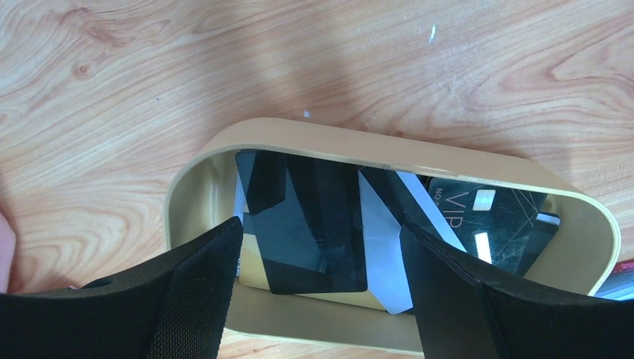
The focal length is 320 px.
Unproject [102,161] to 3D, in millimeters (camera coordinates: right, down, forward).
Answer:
(-113, -11, 163)

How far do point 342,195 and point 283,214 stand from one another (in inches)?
1.15

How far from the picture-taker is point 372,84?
0.479 feet

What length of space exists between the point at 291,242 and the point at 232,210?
0.115 feet

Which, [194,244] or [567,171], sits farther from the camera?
[567,171]

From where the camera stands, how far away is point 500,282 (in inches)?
2.95

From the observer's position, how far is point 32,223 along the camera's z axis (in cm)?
18.1

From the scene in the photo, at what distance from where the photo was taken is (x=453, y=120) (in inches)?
6.04

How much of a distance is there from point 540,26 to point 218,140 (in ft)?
0.466

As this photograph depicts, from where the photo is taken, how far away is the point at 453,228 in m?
0.154

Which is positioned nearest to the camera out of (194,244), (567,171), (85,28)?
(194,244)

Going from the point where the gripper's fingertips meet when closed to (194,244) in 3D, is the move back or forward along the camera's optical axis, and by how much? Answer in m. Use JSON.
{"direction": "back", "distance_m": 0.042}

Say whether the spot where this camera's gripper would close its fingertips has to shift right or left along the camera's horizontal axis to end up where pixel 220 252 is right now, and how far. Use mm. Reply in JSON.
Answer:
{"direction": "left", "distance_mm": 36}

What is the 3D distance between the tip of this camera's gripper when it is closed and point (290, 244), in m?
0.022

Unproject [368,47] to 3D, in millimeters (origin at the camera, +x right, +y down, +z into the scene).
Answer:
(20, -58, 139)

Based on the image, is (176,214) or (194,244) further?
(176,214)

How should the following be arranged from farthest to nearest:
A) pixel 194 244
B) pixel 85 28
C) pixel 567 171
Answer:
pixel 567 171 > pixel 85 28 > pixel 194 244

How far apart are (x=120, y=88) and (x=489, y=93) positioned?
0.556 ft

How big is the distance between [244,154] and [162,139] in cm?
4.8

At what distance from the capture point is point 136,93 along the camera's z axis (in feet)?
0.485

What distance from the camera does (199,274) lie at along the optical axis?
0.098 m

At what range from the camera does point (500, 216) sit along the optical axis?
0.152 m

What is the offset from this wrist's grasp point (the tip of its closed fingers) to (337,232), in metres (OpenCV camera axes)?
(0.008, 0.006, 0.007)

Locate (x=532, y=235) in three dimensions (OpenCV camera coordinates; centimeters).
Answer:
(10.5, 2.6, 16.0)

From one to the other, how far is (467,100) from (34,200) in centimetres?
23.0

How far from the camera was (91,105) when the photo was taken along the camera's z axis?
0.151 metres
